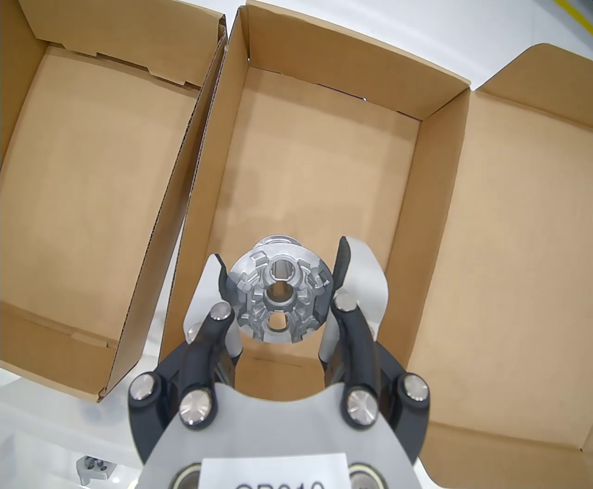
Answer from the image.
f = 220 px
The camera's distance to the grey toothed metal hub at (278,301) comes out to 11.8 centimetres.
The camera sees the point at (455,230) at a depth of 19.0 centimetres.
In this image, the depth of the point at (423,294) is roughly 19.7 centimetres.
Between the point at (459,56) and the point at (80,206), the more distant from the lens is the point at (459,56).
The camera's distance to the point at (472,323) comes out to 19.2 centimetres.
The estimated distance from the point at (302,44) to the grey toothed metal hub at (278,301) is 23.0 centimetres.
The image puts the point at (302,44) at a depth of 19.7 centimetres.
